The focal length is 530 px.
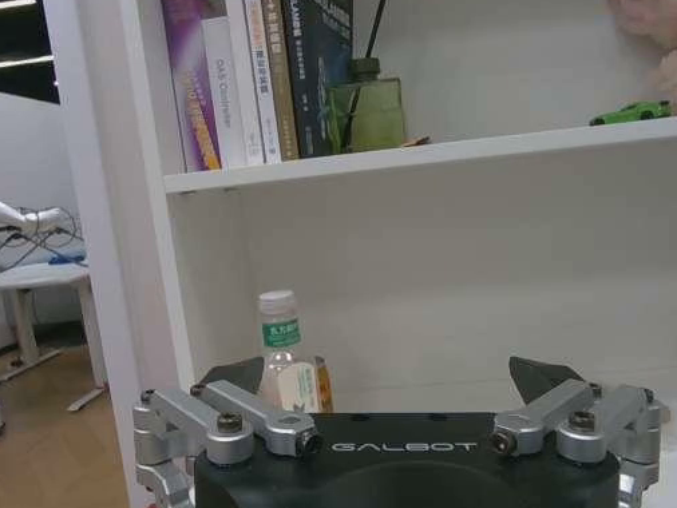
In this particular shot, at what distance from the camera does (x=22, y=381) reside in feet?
11.623

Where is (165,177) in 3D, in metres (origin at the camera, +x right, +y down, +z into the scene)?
(-0.182, -0.081, 0.560)

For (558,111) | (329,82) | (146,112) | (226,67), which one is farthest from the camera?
(558,111)

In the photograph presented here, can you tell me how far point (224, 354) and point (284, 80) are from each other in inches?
13.57

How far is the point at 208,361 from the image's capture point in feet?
2.059

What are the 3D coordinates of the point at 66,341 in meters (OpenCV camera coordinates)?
(-2.175, 0.700, 4.294)

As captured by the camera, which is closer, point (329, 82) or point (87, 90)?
point (329, 82)

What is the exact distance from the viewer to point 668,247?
724mm

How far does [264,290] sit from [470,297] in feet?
1.021

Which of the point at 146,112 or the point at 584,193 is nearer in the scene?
the point at 146,112

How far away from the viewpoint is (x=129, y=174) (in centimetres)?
82.5

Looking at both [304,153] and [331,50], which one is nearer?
[304,153]

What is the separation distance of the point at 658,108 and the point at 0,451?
2.999 metres

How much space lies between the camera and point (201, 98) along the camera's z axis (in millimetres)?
601

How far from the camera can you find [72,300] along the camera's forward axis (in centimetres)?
449.7

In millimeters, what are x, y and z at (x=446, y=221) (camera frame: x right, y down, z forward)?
(157, -48, 760)

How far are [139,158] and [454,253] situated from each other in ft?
1.638

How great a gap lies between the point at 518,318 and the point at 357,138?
360 mm

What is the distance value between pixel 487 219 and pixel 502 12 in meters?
0.288

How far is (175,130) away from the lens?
602 mm

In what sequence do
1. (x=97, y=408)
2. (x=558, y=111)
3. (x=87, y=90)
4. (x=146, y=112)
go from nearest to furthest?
(x=146, y=112) < (x=558, y=111) < (x=87, y=90) < (x=97, y=408)

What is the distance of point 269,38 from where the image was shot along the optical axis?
0.574 m

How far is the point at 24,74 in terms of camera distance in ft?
15.287
